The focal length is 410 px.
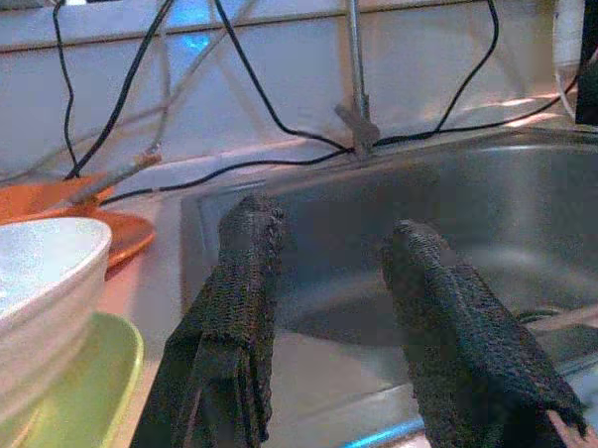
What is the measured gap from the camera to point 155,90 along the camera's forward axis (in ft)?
1.63

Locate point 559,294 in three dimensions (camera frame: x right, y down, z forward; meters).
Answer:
(0.330, 0.090, 0.501)

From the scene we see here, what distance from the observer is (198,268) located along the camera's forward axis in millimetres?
307

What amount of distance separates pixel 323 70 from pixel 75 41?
30.8 centimetres

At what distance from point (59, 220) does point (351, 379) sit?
15.6 cm

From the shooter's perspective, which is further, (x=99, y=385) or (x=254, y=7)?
(x=254, y=7)

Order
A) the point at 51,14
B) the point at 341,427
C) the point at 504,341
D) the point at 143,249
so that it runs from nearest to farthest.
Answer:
the point at 504,341 → the point at 341,427 → the point at 143,249 → the point at 51,14

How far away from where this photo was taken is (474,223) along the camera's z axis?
0.57 metres

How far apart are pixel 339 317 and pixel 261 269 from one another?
44.3 centimetres

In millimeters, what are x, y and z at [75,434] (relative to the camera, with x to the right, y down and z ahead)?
(-87, 83, 156)

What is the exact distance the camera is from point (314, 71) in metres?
0.55

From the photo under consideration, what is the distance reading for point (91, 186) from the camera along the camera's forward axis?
0.33 m

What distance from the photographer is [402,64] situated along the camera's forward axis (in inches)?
23.42

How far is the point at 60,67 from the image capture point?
457 mm

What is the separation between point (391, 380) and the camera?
0.572 feet

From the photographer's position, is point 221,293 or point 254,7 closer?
point 221,293

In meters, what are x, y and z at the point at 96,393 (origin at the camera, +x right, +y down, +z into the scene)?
(-0.086, 0.073, 0.170)

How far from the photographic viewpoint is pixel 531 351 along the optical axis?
6.0 centimetres

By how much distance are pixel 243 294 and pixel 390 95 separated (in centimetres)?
59.5

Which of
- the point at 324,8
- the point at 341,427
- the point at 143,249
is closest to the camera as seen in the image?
the point at 341,427

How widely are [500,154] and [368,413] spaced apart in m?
0.49

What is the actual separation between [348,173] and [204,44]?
0.801 feet
